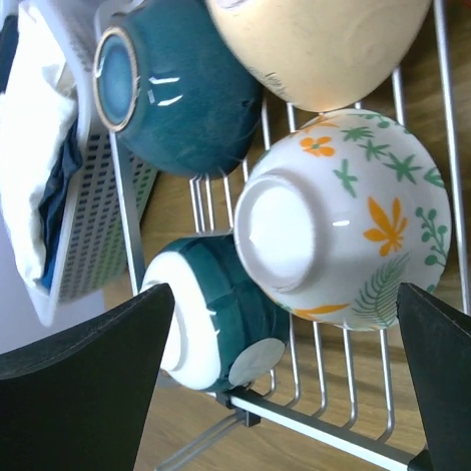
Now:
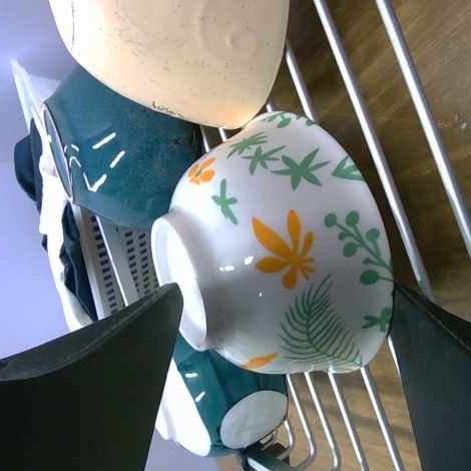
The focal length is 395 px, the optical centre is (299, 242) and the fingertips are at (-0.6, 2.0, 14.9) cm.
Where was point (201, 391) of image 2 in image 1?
[218, 329]
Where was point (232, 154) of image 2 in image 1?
[348, 140]
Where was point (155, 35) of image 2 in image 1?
[319, 27]
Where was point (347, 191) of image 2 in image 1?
[431, 193]
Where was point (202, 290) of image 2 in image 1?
[316, 243]
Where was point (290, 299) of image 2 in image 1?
[380, 264]
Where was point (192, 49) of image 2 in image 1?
[338, 46]
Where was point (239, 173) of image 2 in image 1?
[358, 158]
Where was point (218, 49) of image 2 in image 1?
[355, 52]
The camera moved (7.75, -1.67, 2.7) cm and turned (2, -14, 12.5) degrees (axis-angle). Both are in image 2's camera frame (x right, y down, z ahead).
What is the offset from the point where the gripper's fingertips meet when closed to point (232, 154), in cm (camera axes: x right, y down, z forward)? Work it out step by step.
In image 1: (348, 140)
Lens distortion: small
With the camera's turn undone = (348, 140) rotated by (-2, 14, -12.5) degrees = (426, 130)
Parallax in x = 426 - 232 = 194 px
Pixels from centre = 426 - 299 = 127 px
Depth = (focal length × move right - pixels from centre × move ahead) / parallax = (395 × 7.75 - 127 × 2.7) / 194 = (3061.25 - 342.9) / 194 = 2718.35 / 194 = 14.0 cm
Right of the camera = (x - centre x) × depth / focal length = (232 - 299) × 14.0 / 395 = -2.4 cm
Down from the camera = (y - centre y) × depth / focal length = (154 - 242) × 14.0 / 395 = -3.1 cm
Offset = (right, down, depth) - fingertips = (-2.4, -3.1, 14.0) - (-0.6, 2.0, 14.9) = (-1.8, -5.1, -0.9) cm
Is that point where the fingertips would close? no
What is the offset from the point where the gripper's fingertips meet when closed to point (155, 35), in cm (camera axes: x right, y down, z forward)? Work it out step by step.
In image 1: (319, 27)
Lens distortion: small
With the camera's turn undone = (319, 27) rotated by (-2, 14, -12.5) degrees = (370, 29)
Parallax in x = 370 - 155 = 215 px
Pixels from centre = 370 - 299 = 71 px
Depth = (focal length × move right - pixels from centre × move ahead) / parallax = (395 × 7.75 - 71 × 2.7) / 215 = (3061.25 - 191.7) / 215 = 2869.55 / 215 = 13.3 cm
Right of the camera = (x - centre x) × depth / focal length = (155 - 299) × 13.3 / 395 = -4.8 cm
Down from the camera = (y - centre y) × depth / focal length = (35 - 242) × 13.3 / 395 = -7.0 cm
Offset = (right, down, depth) - fingertips = (-4.8, -7.0, 13.3) - (-0.6, 2.0, 14.9) = (-4.2, -9.0, -1.6) cm
Is that point where the fingertips would close? no
